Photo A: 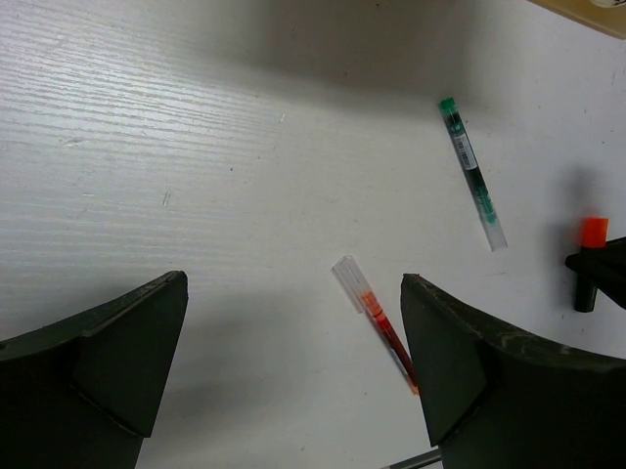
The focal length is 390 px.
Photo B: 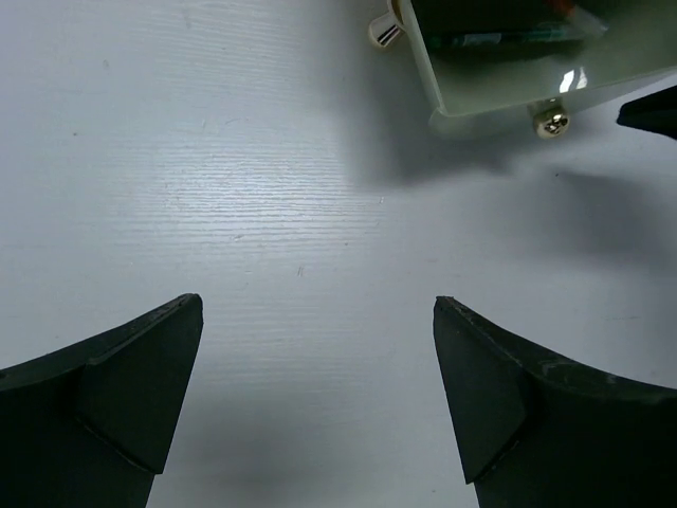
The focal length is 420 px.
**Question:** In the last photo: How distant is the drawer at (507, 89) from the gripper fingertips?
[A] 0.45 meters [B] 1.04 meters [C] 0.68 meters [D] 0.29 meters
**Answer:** D

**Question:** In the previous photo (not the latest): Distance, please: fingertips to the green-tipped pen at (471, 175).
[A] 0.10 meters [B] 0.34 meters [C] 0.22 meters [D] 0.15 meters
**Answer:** C

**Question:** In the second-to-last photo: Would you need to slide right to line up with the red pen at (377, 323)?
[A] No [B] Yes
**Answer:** B

